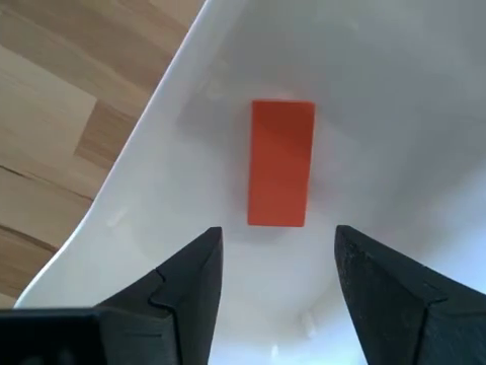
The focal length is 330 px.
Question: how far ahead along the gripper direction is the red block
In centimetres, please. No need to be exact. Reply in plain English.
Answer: 5 centimeters.

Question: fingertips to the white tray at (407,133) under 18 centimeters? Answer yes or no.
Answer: Yes.

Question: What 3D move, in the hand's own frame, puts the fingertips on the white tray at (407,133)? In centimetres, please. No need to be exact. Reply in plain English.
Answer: Go 7 centimeters right, 2 centimeters up and 7 centimeters forward.

